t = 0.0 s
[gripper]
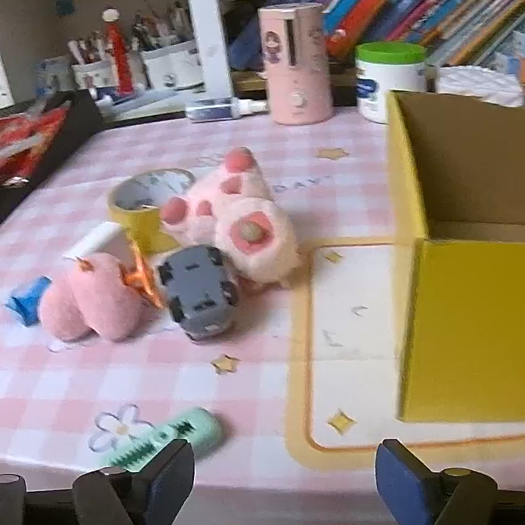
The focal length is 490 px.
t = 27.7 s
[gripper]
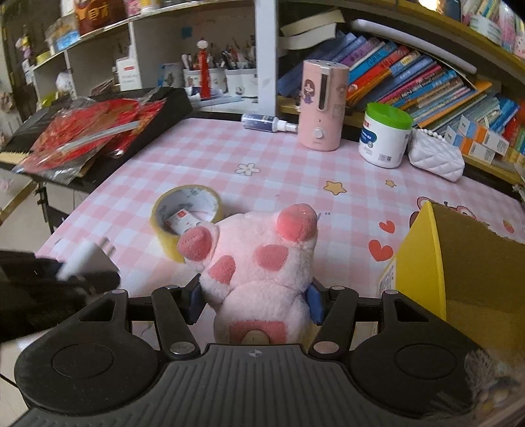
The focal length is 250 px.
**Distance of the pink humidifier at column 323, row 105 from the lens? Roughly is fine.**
15 inches

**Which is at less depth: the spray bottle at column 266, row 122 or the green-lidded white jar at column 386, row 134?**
the green-lidded white jar

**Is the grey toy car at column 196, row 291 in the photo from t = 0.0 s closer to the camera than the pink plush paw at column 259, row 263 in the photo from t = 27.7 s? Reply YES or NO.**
NO

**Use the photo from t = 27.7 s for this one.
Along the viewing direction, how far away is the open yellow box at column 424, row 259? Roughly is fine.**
6 inches

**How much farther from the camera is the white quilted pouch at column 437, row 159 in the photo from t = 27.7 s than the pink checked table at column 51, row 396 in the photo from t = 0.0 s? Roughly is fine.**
2 inches

